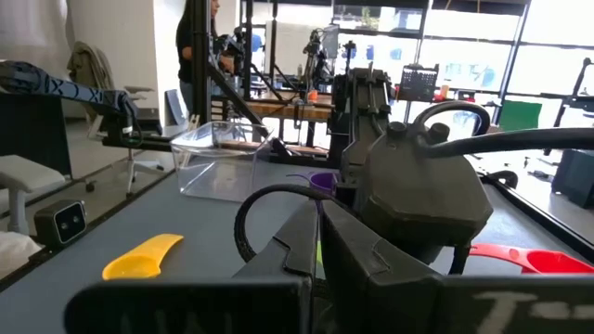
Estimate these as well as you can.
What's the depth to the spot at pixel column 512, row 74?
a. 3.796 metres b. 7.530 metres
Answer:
a
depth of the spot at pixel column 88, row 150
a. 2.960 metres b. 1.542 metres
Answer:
a
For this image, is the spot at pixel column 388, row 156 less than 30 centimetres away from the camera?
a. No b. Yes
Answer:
b
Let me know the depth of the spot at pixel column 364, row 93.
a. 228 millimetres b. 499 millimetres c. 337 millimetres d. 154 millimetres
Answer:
c
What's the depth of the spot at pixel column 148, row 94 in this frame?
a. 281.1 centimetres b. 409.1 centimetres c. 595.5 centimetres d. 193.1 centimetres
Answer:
a
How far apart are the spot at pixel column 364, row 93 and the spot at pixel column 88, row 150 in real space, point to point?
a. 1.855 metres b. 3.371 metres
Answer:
b
